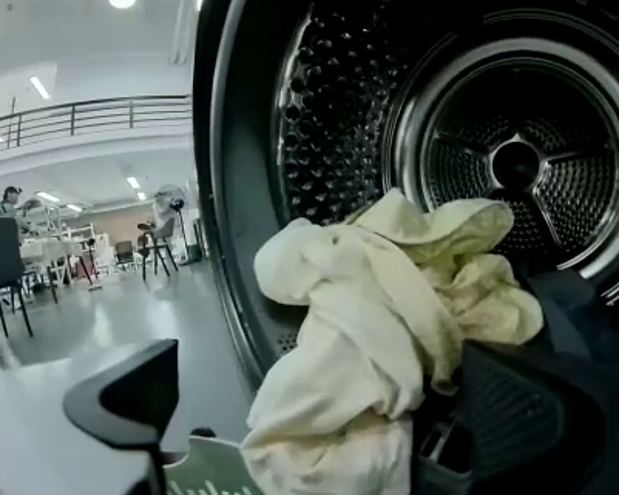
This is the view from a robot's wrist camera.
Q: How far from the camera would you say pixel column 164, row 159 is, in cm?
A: I'd say 446.7cm.
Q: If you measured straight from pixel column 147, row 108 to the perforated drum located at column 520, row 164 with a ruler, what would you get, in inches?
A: That's roughly 233.5in.
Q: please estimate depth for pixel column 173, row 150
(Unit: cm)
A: About 438.5cm from the camera.
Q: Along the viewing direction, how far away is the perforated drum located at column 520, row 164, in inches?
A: Close to 12.8in.
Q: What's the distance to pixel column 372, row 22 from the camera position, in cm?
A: That's 27.6cm.
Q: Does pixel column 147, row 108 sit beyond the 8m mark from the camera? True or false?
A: false
